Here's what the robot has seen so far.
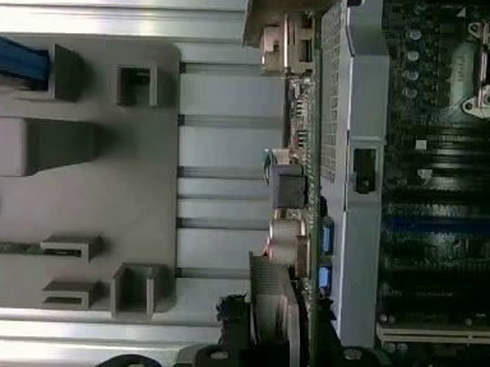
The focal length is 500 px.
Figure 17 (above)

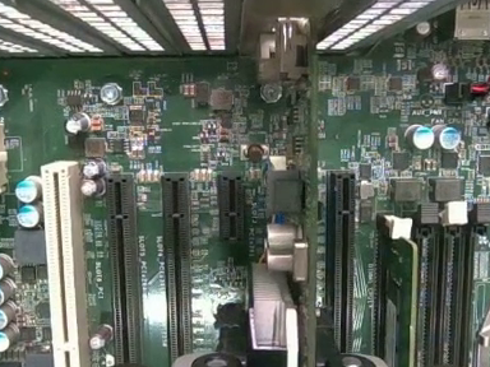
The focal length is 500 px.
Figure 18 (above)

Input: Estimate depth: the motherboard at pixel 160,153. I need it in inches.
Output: 7.4in
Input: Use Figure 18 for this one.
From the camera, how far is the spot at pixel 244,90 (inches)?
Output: 7.3in
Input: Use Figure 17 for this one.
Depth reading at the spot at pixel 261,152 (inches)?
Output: 15.2in
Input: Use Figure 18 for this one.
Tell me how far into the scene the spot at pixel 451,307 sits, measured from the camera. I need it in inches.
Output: 7.8in
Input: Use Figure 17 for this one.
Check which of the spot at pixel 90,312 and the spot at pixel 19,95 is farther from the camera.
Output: The spot at pixel 90,312
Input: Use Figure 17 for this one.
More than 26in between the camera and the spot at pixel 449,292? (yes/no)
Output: No
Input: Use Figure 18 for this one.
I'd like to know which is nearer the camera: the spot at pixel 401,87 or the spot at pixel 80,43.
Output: The spot at pixel 80,43
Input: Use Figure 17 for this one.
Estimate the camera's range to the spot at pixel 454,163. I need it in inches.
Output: 14.4in
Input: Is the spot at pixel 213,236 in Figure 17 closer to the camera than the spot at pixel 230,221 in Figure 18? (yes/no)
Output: No
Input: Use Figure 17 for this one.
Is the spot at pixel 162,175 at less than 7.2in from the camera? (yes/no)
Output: No
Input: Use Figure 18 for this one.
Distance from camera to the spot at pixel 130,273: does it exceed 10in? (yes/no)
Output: No
